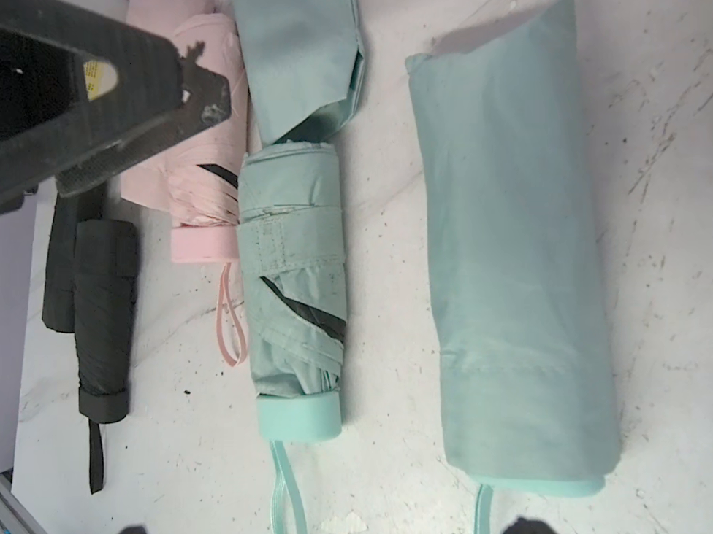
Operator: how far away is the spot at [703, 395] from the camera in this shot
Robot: About 189 millimeters.
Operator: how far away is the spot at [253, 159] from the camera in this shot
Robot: About 290 millimeters.
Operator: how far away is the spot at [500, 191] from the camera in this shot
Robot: About 196 millimeters.
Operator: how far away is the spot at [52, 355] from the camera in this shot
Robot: About 528 millimeters.
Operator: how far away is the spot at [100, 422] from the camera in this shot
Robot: About 408 millimeters.
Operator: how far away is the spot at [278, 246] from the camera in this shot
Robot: About 269 millimeters.
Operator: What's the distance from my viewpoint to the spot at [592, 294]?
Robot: About 192 millimeters.
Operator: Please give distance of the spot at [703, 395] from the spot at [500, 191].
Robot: About 102 millimeters.
